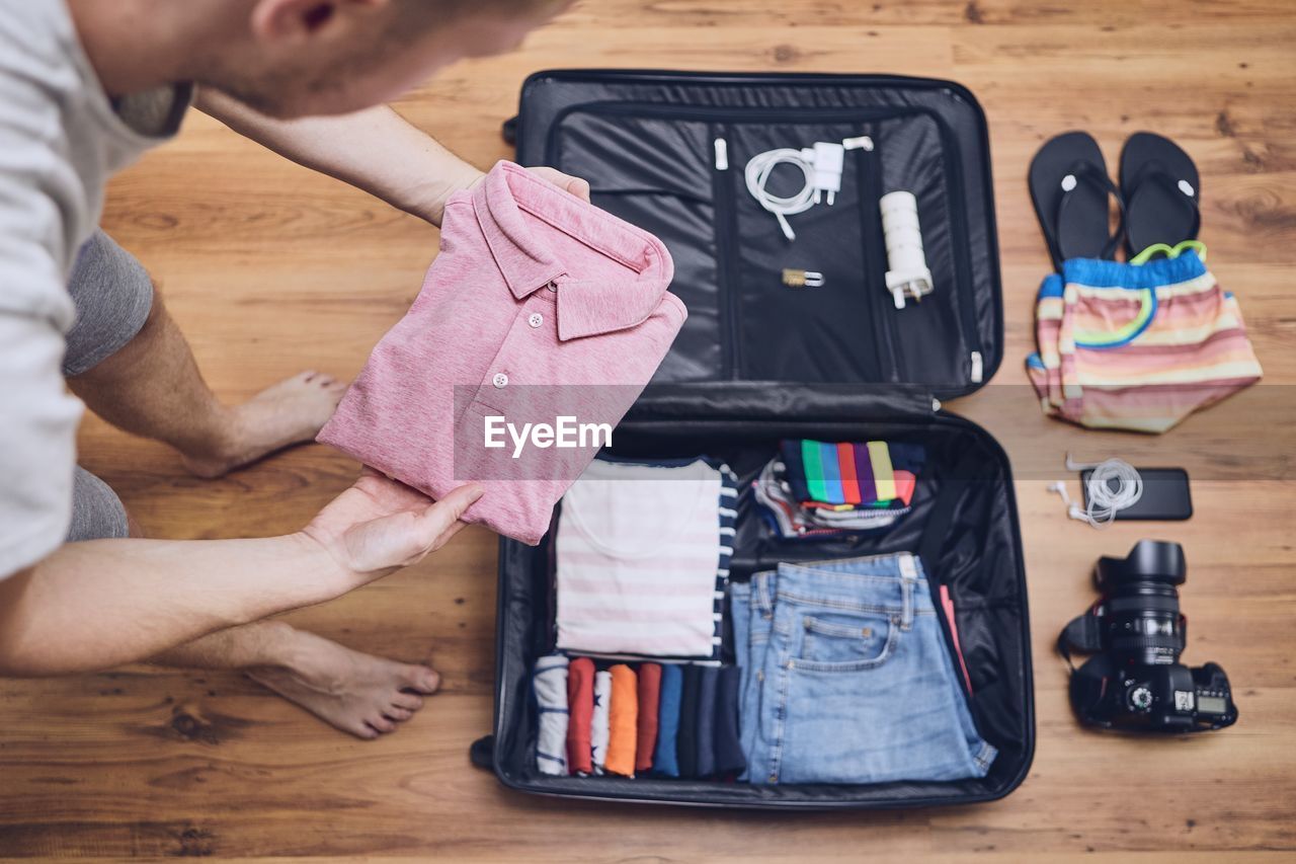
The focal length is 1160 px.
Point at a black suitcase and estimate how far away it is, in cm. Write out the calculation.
Pixel: (799, 366)
Opposite edges: (762, 75), (856, 807)
Size in the image = √((856 − 762)² + (807 − 75)²) = 738 px
True size ≈ 91.2 cm
Distance = focal length × true size / size in the image = 1160 × 91.2 / 738 = 143.3 cm
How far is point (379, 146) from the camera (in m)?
1.057
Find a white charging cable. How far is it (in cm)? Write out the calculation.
Pixel: (813, 170)
Opposite edges: (755, 199), (871, 142)
Size in the image = √((871 − 755)² + (199 − 142)²) = 129 px
True size ≈ 16.0 cm
Distance = focal length × true size / size in the image = 1160 × 16.0 / 129 = 143.9 cm
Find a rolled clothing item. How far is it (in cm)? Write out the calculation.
Pixel: (551, 714)
Opposite edges: (551, 654), (552, 773)
Size in the image = √((552 − 551)² + (773 − 654)²) = 119 px
True size ≈ 13.6 cm
Distance = focal length × true size / size in the image = 1160 × 13.6 / 119 = 132.6 cm
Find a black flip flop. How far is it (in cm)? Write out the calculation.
Pixel: (1074, 199)
Opposite edges: (1061, 134), (1087, 257)
Size in the image = √((1087 − 1061)² + (257 − 134)²) = 126 px
True size ≈ 16.8 cm
Distance = focal length × true size / size in the image = 1160 × 16.8 / 126 = 154.7 cm
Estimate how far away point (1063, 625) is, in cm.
144.9
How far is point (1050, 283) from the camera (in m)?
1.505
